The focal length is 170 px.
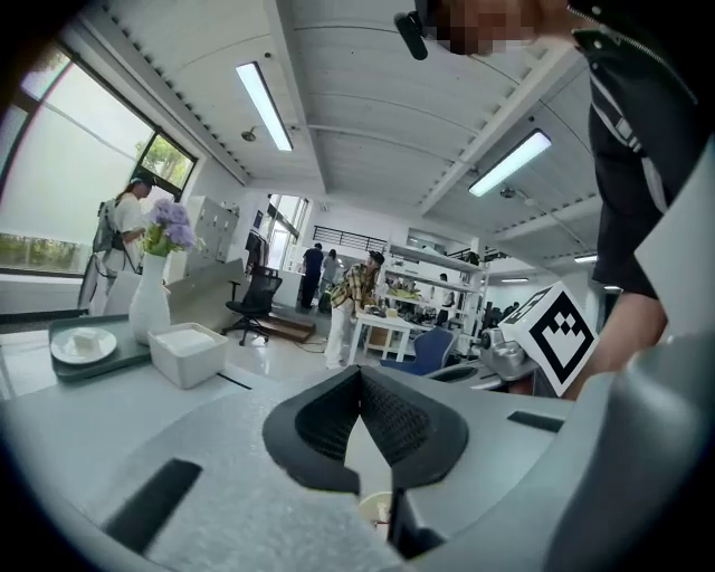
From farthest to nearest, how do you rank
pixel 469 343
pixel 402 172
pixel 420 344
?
pixel 469 343 → pixel 402 172 → pixel 420 344

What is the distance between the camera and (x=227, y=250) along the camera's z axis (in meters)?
2.679

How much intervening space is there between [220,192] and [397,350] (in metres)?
4.291

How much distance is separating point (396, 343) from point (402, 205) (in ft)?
8.629

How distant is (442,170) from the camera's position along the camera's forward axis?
6.632 ft

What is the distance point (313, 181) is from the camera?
10.097ft

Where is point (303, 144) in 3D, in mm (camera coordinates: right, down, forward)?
(-801, -2043, 2025)

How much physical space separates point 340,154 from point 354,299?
7.046 feet

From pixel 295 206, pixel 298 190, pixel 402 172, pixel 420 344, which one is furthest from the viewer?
pixel 295 206

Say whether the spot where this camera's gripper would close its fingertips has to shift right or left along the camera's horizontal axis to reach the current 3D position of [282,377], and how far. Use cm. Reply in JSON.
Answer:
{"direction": "left", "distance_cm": 76.8}

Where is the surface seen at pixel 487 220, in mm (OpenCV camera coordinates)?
(2618, -1258, 2812)

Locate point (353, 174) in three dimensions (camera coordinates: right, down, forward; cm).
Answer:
(-7.1, -187.3, 263.9)

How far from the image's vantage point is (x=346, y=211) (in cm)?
526.5

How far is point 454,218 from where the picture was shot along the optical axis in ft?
10.343

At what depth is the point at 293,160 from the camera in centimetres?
244.3

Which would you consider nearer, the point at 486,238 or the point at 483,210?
the point at 483,210

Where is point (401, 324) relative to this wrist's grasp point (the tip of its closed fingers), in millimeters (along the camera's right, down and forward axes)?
(467, 398, 1661)

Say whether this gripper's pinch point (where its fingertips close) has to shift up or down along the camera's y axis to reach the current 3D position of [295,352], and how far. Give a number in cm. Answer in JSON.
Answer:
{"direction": "down", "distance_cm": 88.6}

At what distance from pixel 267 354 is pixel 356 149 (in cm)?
296.3

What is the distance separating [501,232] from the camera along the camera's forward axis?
2.977 m

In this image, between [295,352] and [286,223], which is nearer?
[295,352]

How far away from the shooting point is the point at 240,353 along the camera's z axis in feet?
5.387

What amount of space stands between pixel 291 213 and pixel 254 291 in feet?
10.987

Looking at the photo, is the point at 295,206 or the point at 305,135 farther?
the point at 295,206

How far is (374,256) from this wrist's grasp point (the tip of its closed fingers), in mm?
1997

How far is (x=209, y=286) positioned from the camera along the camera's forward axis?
215.7cm

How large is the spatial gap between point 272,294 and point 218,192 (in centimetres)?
231.8
